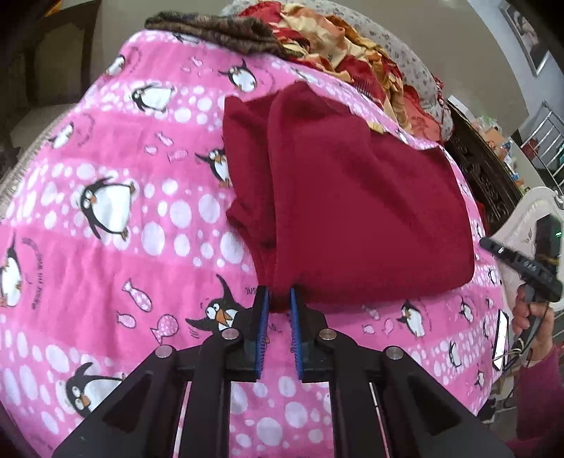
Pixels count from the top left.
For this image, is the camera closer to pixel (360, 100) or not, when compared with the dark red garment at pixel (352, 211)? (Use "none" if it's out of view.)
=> no
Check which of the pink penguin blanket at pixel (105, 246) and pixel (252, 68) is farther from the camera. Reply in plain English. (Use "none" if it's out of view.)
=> Of the two, the pink penguin blanket at pixel (105, 246) and pixel (252, 68), the farther is pixel (252, 68).
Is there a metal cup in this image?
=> no
